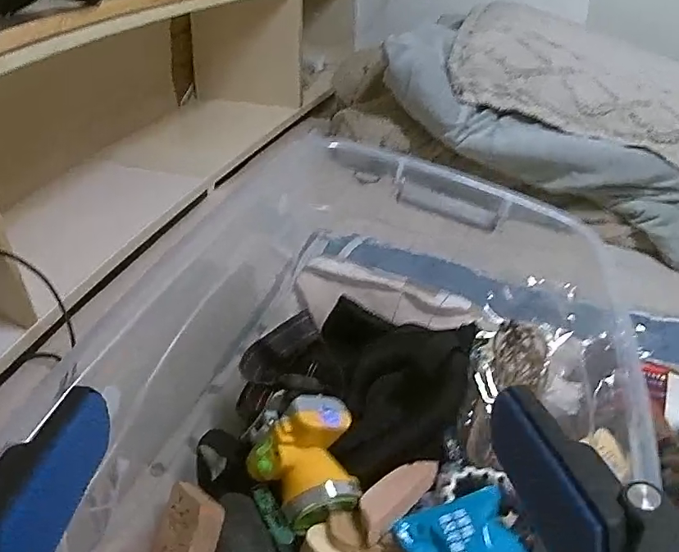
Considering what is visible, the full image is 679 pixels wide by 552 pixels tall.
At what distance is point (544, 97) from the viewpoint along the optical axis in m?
0.728

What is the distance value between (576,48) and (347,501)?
2.763ft

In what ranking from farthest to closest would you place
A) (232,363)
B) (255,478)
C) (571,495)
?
(232,363) > (255,478) > (571,495)

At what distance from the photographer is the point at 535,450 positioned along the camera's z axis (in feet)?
0.314

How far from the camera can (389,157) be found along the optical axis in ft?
1.330

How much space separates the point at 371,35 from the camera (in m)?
1.164

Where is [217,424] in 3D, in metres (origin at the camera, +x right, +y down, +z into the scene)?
(-0.098, 0.123, 0.392)

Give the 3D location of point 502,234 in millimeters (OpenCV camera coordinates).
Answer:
(138, -34, 411)

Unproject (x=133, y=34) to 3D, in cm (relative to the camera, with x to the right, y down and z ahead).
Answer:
(-37.0, -44.0, 78.7)

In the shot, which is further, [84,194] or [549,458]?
[84,194]

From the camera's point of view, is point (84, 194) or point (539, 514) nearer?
point (539, 514)

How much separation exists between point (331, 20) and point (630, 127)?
790 millimetres

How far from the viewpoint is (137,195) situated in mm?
670

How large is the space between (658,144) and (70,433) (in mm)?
855

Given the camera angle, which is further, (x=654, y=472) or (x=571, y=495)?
(x=654, y=472)

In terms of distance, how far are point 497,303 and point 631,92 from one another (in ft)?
1.602

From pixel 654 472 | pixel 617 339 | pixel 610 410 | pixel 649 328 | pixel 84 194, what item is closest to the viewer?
pixel 654 472

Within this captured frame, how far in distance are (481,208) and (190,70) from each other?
2.708 feet

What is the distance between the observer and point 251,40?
907mm

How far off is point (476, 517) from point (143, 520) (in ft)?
0.744

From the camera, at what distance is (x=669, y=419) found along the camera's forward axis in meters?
0.415

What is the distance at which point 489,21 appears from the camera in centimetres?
82.3

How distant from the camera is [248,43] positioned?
0.915m
